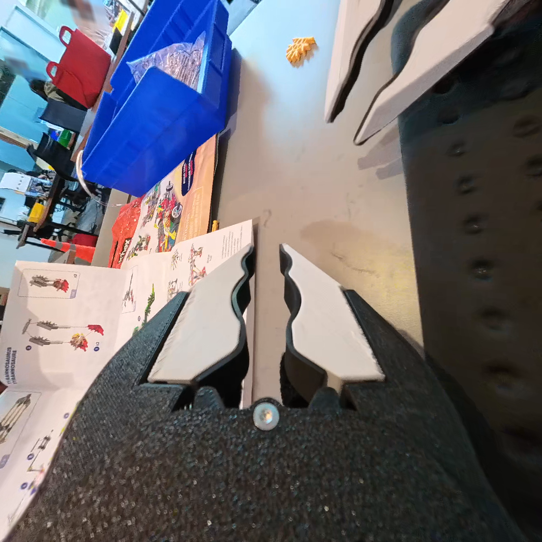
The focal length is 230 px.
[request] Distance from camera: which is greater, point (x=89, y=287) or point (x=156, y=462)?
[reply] point (x=89, y=287)
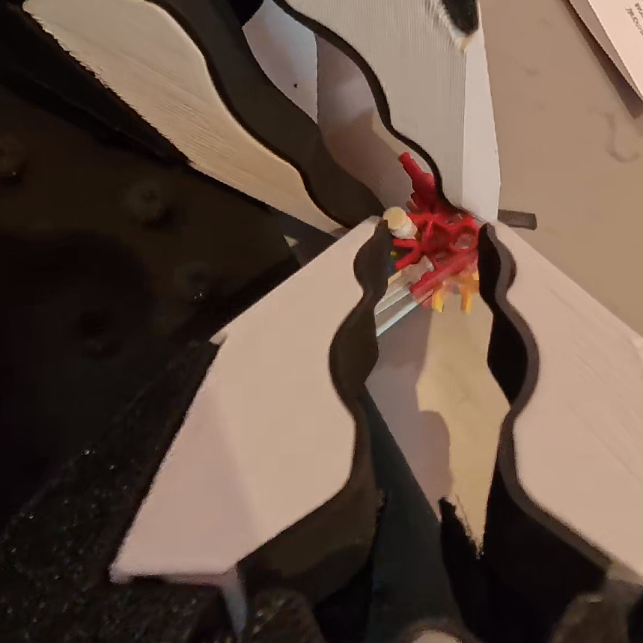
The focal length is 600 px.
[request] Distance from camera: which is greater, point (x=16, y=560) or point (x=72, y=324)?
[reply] point (x=72, y=324)
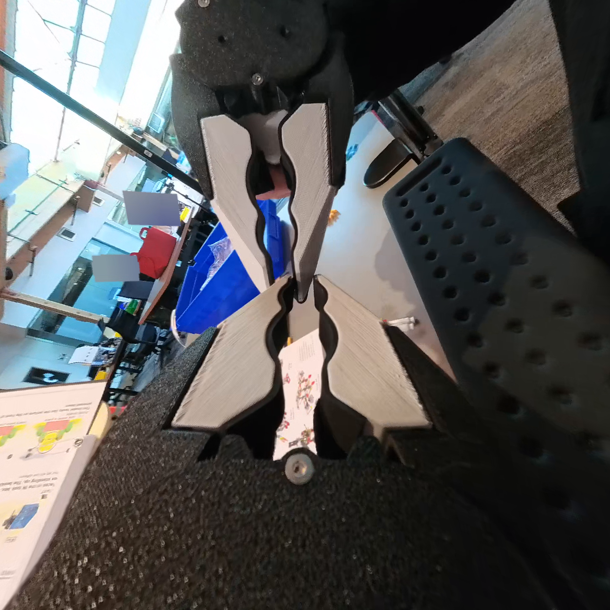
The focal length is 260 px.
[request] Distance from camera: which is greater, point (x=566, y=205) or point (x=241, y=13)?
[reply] point (x=566, y=205)
